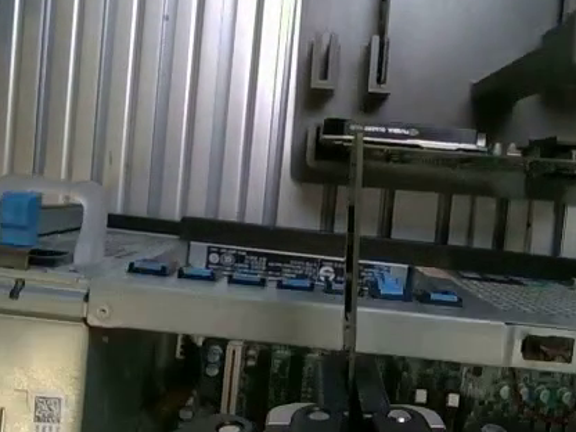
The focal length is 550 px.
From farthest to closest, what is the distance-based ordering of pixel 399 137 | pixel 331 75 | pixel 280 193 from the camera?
pixel 280 193
pixel 331 75
pixel 399 137

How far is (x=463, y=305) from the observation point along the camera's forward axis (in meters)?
0.230

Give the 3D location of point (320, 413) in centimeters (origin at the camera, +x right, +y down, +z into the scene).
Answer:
(0.7, 4.1, 11.4)

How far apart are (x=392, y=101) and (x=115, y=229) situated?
7.98 inches

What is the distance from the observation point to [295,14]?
0.364 metres

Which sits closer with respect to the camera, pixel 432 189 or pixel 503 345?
pixel 503 345

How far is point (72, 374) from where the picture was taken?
0.210m

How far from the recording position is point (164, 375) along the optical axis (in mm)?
349

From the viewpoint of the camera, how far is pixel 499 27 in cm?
35.6

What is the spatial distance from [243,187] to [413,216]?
0.118 metres

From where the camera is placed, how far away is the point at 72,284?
20.7 centimetres

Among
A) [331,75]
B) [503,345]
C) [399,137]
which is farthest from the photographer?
[331,75]

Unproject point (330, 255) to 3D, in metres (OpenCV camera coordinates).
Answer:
(0.028, 0.026, 0.357)

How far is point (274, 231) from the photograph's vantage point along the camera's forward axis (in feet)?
1.171

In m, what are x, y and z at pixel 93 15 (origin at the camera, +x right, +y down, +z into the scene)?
(-0.130, -0.133, 0.365)

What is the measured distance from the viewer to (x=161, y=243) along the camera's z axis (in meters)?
0.330

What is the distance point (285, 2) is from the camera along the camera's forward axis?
1.195 feet

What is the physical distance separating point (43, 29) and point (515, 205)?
13.43 inches

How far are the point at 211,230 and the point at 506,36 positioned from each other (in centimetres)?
23.3

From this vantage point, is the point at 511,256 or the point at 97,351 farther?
the point at 511,256

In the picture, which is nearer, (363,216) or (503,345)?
(503,345)

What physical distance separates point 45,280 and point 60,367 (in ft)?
0.112

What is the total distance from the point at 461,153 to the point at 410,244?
86 millimetres
